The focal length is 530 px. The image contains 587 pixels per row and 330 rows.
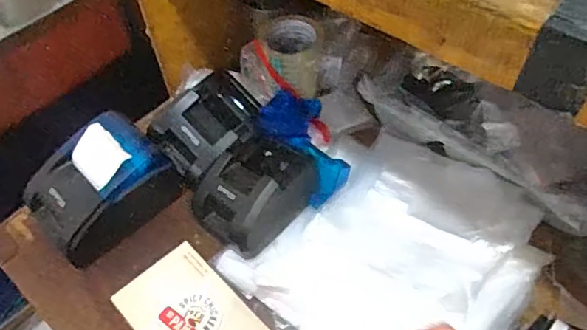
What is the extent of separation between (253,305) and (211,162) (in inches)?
7.83

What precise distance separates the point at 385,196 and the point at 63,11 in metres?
0.846

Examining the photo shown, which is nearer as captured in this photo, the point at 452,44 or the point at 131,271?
the point at 452,44

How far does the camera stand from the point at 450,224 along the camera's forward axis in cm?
66.1

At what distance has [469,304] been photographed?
0.590 m

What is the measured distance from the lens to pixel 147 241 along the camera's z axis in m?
0.703

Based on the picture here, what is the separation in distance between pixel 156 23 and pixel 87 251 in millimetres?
339

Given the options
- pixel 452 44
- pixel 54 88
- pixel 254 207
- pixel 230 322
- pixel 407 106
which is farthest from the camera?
pixel 54 88

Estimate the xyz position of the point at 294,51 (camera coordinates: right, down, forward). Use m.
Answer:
(0.001, -0.170, 0.784)

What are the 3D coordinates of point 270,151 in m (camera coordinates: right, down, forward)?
(-0.032, -0.018, 0.725)

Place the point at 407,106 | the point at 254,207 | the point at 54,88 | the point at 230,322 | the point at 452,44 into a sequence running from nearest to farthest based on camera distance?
1. the point at 452,44
2. the point at 230,322
3. the point at 254,207
4. the point at 407,106
5. the point at 54,88

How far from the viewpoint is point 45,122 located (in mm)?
1288

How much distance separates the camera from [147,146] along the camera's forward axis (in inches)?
27.28

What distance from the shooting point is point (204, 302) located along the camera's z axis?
0.595m

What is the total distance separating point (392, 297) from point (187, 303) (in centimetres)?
23.6

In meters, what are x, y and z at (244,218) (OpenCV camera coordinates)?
(-0.058, 0.063, 0.626)

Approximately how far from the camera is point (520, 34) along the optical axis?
14.15 inches

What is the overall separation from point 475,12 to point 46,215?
58.9cm

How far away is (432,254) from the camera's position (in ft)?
2.121

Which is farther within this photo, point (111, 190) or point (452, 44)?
point (111, 190)

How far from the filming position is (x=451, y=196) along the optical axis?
0.687 meters

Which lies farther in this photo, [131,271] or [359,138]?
[359,138]

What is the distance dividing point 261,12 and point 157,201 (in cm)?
31.3
